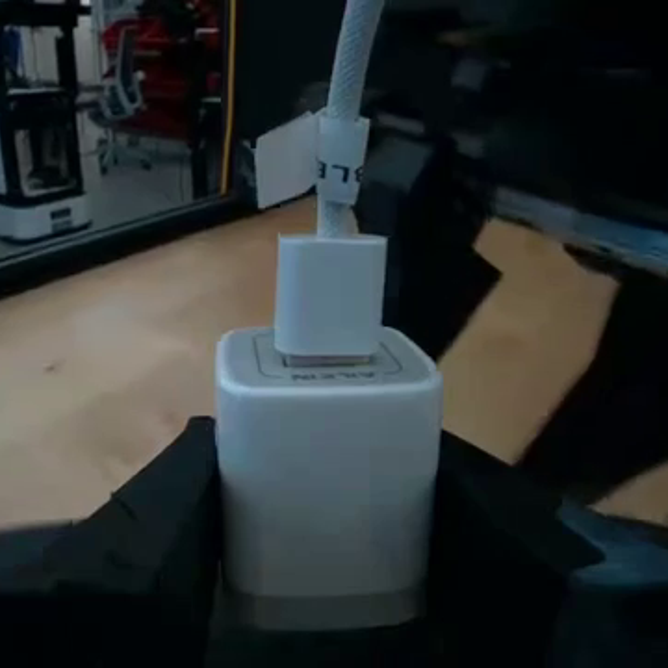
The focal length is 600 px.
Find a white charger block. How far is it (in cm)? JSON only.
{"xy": [327, 427], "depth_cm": 8.1}
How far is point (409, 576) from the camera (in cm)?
8.6
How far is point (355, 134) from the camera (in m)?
0.090
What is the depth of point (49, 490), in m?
0.211
